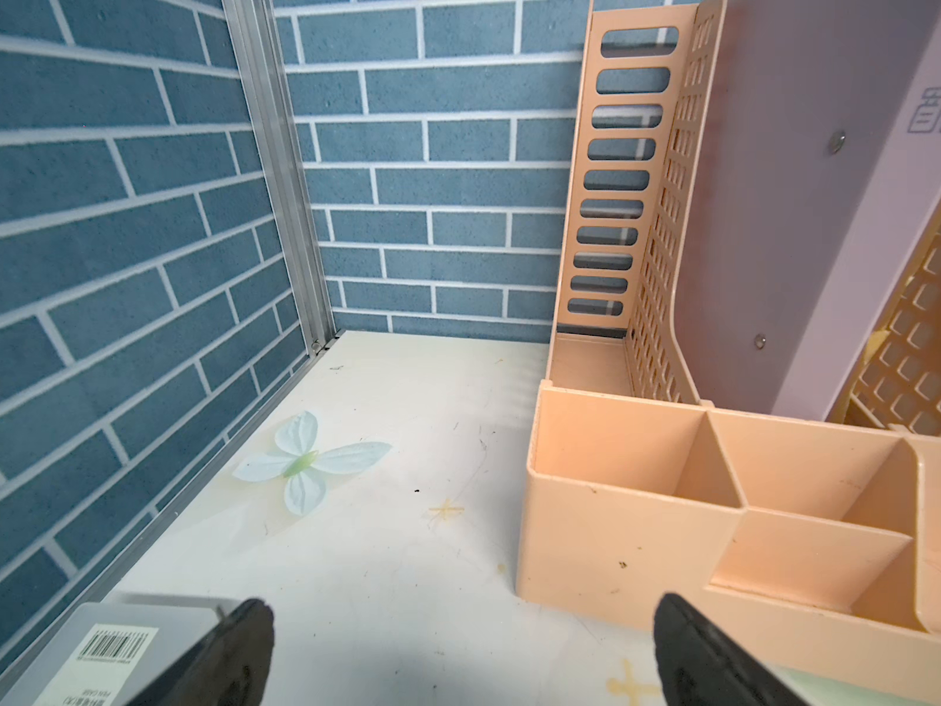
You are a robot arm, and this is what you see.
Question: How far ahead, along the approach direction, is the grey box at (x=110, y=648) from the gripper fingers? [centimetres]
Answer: Approx. 4.8 cm.

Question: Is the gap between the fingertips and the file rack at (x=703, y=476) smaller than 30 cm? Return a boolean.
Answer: True

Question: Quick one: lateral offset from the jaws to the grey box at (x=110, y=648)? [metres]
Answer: Left 0.162 m.

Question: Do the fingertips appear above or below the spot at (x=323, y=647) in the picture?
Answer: Above.

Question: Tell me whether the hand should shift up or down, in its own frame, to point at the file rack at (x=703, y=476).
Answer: Down.

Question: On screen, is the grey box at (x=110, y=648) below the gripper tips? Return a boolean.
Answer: True.

